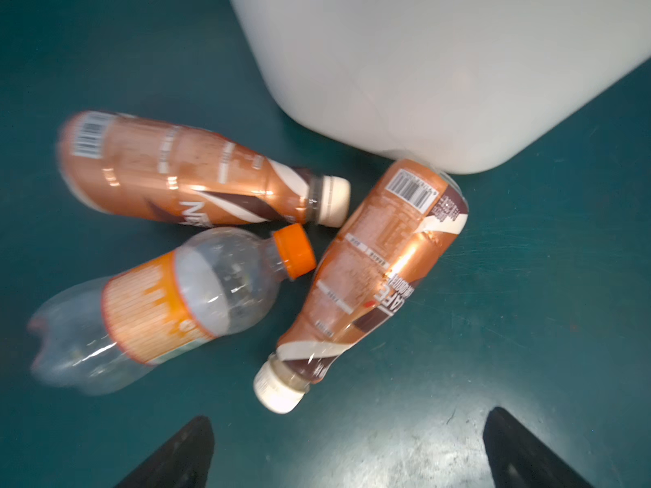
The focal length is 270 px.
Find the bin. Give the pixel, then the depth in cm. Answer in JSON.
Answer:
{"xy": [444, 76], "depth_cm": 12.2}

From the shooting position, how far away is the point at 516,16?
0.09 metres

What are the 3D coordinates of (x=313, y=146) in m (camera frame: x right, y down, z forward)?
(-0.009, -0.071, 0.221)

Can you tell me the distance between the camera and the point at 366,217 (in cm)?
15.7

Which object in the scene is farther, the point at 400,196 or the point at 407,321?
the point at 407,321

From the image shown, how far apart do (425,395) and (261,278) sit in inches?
5.53

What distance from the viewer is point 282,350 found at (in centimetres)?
16.7

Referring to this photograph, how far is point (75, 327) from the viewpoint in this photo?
149mm

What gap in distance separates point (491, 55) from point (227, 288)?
0.512 feet

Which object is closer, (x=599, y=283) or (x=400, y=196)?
(x=400, y=196)

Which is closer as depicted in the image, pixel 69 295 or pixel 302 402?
pixel 69 295

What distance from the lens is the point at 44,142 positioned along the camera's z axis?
236mm

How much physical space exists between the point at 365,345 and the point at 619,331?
192 mm

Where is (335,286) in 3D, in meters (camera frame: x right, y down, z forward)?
(0.006, 0.023, 0.154)

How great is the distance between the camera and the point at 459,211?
0.15 m

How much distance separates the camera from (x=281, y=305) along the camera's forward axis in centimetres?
20.3

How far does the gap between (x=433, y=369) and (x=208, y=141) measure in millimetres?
206

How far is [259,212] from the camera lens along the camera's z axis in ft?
0.58
